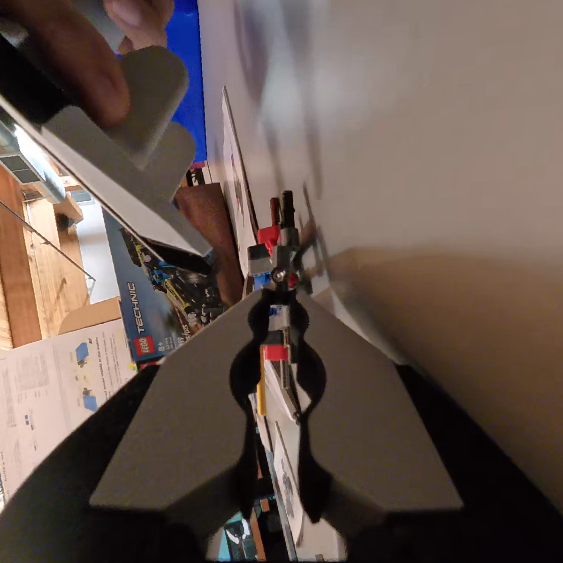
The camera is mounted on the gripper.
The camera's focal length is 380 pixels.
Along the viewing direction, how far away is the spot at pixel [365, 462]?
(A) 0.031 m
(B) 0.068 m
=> (B)
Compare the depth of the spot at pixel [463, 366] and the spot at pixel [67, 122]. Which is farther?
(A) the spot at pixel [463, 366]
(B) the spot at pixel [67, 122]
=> (B)
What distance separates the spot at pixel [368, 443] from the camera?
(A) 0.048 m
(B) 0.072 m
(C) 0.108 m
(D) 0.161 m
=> (B)
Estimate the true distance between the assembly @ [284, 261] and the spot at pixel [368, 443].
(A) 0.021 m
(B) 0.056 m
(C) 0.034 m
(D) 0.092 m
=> (D)
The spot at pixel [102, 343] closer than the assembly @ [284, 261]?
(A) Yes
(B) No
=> (B)
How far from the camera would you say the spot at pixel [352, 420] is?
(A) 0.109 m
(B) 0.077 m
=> (B)
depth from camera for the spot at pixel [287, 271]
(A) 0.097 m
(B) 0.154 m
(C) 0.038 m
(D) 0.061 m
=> (B)
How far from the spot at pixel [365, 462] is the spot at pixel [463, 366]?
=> 0.030 m
